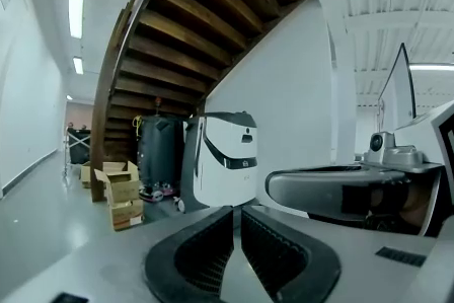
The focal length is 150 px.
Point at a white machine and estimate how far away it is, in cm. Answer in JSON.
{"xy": [219, 165], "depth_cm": 125.3}
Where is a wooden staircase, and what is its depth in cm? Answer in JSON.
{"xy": [237, 3], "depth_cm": 126.2}
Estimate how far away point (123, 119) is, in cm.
201.8
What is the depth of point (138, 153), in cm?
178.4
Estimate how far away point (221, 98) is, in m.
2.127
